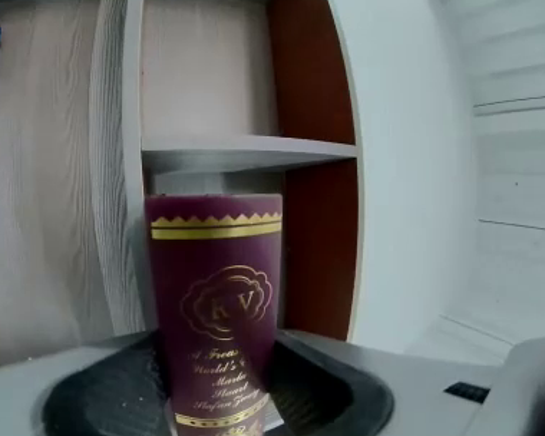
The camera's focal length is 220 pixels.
Estimate how far from the lens the book seen at (x=215, y=278) is. Use centimetres.
6.4 centimetres
Estimate how far from the lens the spot at pixel (x=346, y=212) is. Use centimetres.
24.4 centimetres
Estimate how far from the lens the spot at pixel (x=69, y=92) is. Use centimetres.
16.8 centimetres
Estimate how far from the lens the spot at pixel (x=78, y=105) is. Use centimetres.
17.7 centimetres
